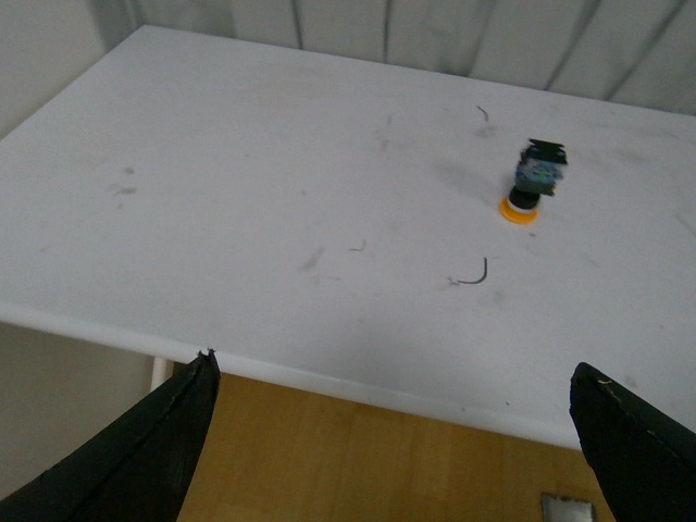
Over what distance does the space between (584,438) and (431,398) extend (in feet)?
0.746

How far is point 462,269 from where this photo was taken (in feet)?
1.281

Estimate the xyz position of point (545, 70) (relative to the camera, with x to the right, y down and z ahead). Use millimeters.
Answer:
(260, -261, 569)

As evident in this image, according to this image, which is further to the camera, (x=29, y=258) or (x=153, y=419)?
(x=29, y=258)

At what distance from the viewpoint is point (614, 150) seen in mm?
524

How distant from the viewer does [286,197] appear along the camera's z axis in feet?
1.424

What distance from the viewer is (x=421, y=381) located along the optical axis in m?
0.320

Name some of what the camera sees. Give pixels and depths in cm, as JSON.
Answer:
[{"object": "yellow button", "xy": [530, 185], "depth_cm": 40.0}]

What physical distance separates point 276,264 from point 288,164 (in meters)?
0.140

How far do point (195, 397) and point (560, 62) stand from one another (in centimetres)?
63.2

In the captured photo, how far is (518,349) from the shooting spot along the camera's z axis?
1.122ft

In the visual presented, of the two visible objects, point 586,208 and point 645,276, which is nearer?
point 645,276

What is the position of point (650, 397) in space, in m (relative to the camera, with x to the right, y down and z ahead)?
(0.229, 0.099, 0.325)

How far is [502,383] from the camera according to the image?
323 millimetres

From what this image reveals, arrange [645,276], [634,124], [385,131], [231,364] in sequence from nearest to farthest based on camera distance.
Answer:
[231,364], [645,276], [385,131], [634,124]

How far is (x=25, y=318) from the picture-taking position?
33.7 centimetres

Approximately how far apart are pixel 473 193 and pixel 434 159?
0.065 meters

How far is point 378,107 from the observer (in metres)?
0.547
